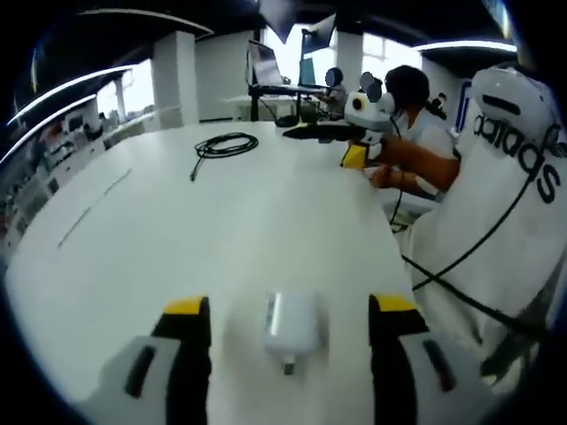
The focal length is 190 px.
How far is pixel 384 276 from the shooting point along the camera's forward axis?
0.161 m

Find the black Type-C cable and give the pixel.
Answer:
(224, 146)

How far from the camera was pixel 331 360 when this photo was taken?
0.336ft

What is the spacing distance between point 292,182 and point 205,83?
538.6cm

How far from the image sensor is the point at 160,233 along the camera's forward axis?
200mm

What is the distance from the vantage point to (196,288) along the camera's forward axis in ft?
0.488

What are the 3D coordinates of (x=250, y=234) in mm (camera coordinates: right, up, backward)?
(-41, -25, -207)

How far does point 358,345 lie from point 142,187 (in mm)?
422

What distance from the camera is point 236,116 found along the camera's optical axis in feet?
6.473

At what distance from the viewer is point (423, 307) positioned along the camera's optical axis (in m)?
0.197

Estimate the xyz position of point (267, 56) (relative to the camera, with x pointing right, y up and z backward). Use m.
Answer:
(-0.095, 0.790, -0.698)

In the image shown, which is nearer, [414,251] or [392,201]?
[414,251]

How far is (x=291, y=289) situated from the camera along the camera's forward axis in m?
0.154

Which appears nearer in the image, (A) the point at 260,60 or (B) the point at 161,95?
(A) the point at 260,60

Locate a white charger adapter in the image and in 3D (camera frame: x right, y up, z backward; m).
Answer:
[291, 324], at (0.003, -0.068, -0.097)

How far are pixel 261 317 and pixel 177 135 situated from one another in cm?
72.7

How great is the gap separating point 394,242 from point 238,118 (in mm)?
2248

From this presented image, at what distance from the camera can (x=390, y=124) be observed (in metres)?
0.280

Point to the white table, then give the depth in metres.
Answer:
(221,231), 0.208 metres

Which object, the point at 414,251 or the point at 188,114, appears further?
the point at 188,114
